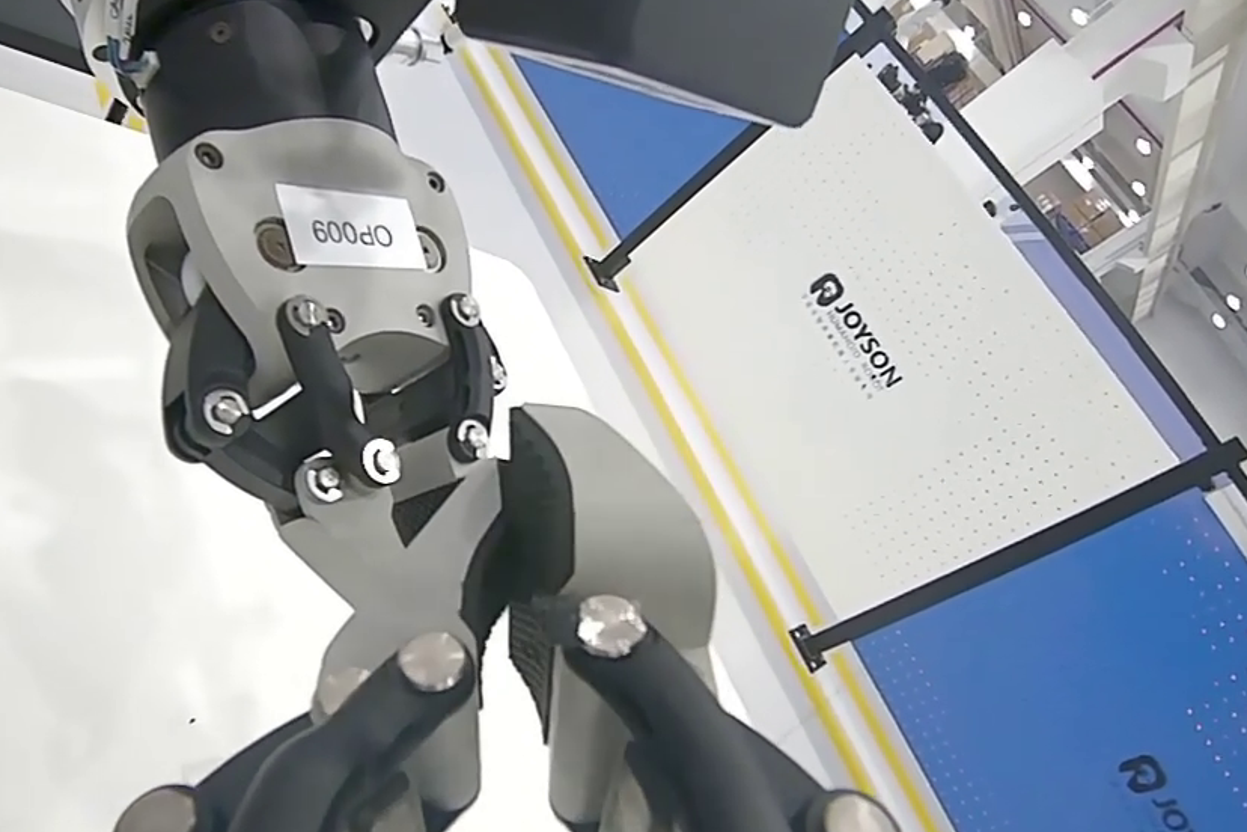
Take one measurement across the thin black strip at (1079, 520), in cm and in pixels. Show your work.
True size ≈ 99.2 cm
Edges: (801, 652), (1241, 444)
Size in the image = √((1241 − 801)² + (652 − 444)²) = 487 px
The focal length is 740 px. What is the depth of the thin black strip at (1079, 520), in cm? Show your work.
Distance = focal length × true size ÷ size in the image = 740 × 99.2 ÷ 487 = 150.7 cm
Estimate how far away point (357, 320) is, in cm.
15.8
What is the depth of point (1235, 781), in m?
1.381
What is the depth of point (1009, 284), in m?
1.515
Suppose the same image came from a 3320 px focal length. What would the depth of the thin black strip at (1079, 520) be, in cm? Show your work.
Distance = focal length × true size ÷ size in the image = 3320 × 99.2 ÷ 487 = 676.3 cm
